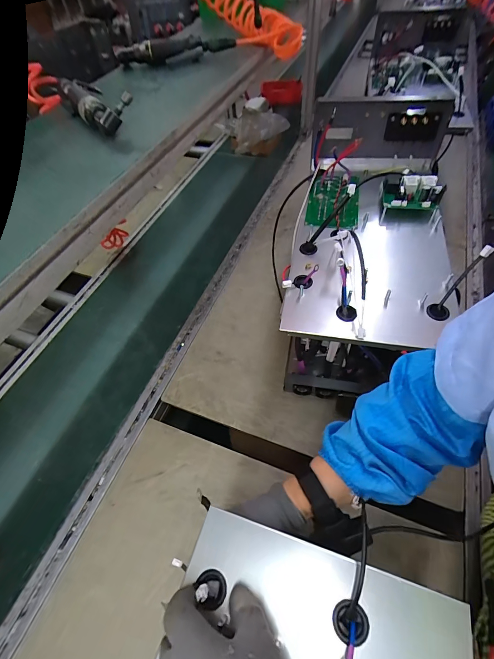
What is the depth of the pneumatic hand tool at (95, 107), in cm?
57.4
